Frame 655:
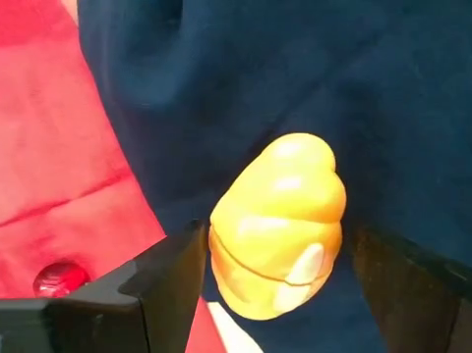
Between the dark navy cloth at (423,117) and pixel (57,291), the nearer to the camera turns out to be the dark navy cloth at (423,117).
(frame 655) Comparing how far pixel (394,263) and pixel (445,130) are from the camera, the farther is pixel (445,130).
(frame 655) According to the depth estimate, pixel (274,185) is 3.5 inches from the camera.
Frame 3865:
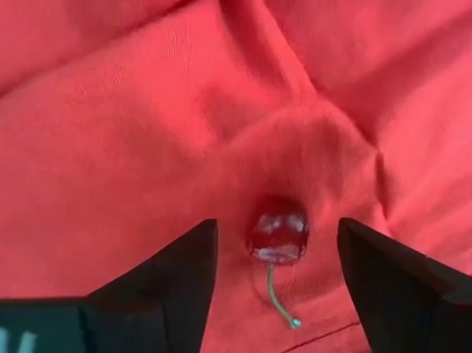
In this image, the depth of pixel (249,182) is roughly 4.2 inches.
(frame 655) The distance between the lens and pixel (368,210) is 4.8 inches.
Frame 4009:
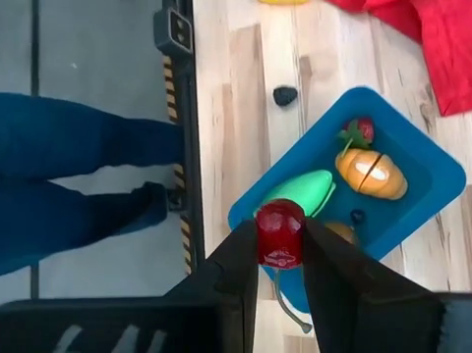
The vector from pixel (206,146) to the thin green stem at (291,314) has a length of 8.8 inches.
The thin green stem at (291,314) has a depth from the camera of 13.5 inches.
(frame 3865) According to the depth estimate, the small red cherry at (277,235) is 4.0 inches from the camera.
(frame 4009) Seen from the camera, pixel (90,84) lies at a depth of 66.4 inches.
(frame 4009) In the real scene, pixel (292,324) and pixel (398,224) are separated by 6.3 inches, point to point.
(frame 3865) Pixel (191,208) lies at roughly 4.3 inches from the camera.
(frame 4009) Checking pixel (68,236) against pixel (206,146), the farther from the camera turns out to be pixel (68,236).
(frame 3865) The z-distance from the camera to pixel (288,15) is 3.8 inches.
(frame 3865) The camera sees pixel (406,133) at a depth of 4.0 inches.
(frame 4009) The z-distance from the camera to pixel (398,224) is 12.3 inches.
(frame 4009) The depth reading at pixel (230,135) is 15.7 inches.
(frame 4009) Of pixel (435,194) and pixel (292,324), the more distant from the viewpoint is pixel (292,324).
